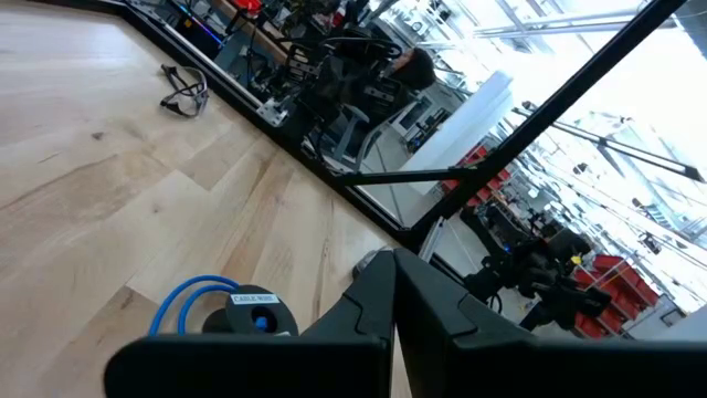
For this image, is pixel (292, 213) less than 100 centimetres away from the camera? yes
From this vantage point, how far off is pixel (182, 324)? (in cm) From where the picture was taken, pixel (182, 324) is about 26 centimetres away.
what is distance of pixel (520, 58) to the camera
(in cm) The range from the camera to pixel (520, 58) is 487 centimetres.
Report the depth value at pixel (171, 309). (in cm) From the viewpoint of this photo, pixel (171, 309) is 27 centimetres away.
Pixel (626, 197) — depth? (in cm) The z-distance from the camera to pixel (626, 197) is 432 centimetres.
How far from the camera would you say pixel (208, 107) is? (in cm) The distance from the camera to pixel (208, 107) comes out to 60 centimetres.
